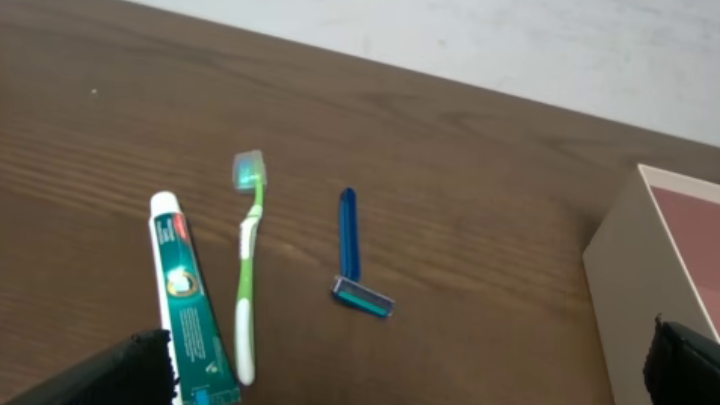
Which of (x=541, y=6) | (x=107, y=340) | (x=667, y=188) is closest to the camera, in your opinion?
(x=107, y=340)

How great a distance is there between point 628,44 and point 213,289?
0.520 m

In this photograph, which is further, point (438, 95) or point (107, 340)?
point (438, 95)

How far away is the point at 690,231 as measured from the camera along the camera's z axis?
0.340m

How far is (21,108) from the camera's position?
1.333 feet

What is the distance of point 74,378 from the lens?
7.6 centimetres

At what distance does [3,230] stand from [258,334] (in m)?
0.169

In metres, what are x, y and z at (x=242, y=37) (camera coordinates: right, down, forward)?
(-0.138, -0.196, 0.585)

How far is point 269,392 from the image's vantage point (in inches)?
10.19

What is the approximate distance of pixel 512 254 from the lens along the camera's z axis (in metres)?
0.369

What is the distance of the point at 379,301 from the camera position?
1.008ft

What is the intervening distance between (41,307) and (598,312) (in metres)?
0.338

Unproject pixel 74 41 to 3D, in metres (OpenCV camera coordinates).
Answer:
(-0.285, -0.162, 0.506)

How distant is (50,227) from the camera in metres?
0.319

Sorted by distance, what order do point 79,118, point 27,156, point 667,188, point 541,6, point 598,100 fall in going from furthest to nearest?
point 598,100, point 541,6, point 79,118, point 27,156, point 667,188

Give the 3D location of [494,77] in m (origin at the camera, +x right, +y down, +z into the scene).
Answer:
(0.168, -0.155, 0.591)

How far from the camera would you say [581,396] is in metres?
0.283

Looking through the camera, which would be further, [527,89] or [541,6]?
[527,89]

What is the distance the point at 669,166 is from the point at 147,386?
0.587 metres

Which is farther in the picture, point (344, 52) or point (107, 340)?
point (344, 52)

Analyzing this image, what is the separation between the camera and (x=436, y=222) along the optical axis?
385 millimetres

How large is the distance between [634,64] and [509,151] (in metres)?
0.218
